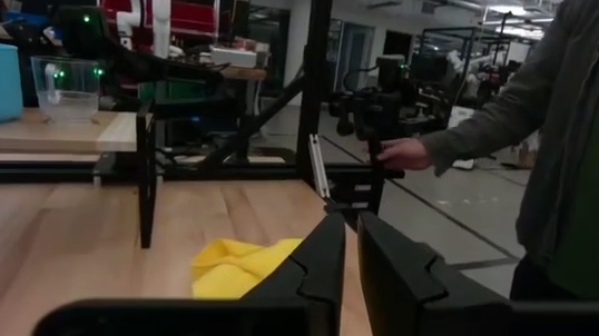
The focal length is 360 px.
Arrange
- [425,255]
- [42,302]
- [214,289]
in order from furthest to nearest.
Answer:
[42,302] > [214,289] > [425,255]

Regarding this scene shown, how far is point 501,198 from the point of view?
3.48 meters

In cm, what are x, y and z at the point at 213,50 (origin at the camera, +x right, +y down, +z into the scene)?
(-55.1, -75.7, 236.8)

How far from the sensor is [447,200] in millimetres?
3229

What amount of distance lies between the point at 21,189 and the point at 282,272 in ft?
2.42

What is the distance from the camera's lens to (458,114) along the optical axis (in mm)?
4211

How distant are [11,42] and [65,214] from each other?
0.27m

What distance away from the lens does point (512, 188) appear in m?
3.83

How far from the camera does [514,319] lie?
34 millimetres

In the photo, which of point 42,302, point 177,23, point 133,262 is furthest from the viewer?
point 177,23

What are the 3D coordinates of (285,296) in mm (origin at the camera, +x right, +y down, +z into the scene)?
(-2, 21, 60)

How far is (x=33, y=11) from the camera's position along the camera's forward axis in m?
3.82

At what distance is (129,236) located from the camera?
52.6cm

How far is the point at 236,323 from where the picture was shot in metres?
0.04

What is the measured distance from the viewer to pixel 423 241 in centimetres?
240.5

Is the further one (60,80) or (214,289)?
(60,80)

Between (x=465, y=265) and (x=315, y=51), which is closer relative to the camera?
(x=315, y=51)

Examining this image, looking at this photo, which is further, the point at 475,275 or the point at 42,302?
the point at 475,275

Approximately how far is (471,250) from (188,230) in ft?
7.49

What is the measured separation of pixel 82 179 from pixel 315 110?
0.47 metres

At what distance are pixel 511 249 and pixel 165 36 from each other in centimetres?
266.0

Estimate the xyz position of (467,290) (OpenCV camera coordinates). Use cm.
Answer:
(2.9, 2.1, 5.9)

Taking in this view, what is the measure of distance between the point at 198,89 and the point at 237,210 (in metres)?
0.33
